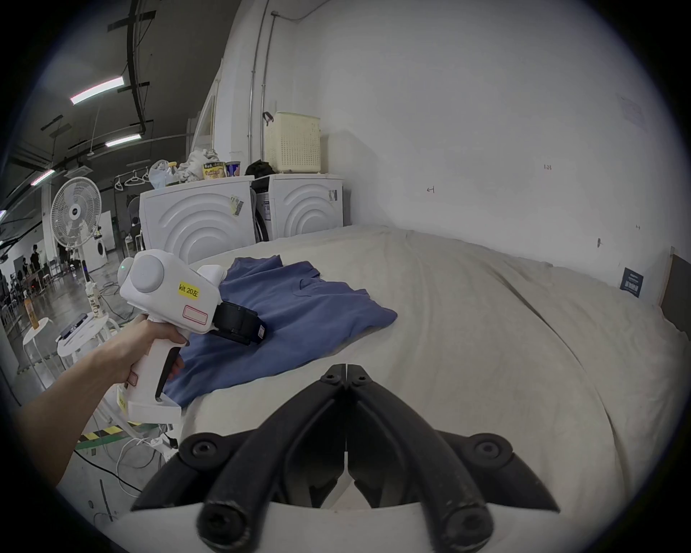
Out of the surface at column 285, row 183 and the surface at column 507, row 302, which one is the farther away?
That's the surface at column 285, row 183.
Please tell me the depth of the surface at column 474, row 310 as seen from the camera.
About 13.3 inches from the camera.
The surface at column 458, row 288 or the surface at column 328, row 328: which one is nearer the camera?
the surface at column 328, row 328
The surface at column 213, row 374 closer than the surface at column 218, row 218? Reply YES or NO.
YES.
The surface at column 507, row 302 and the surface at column 328, row 328: distance?
Looks like 15.0 inches.
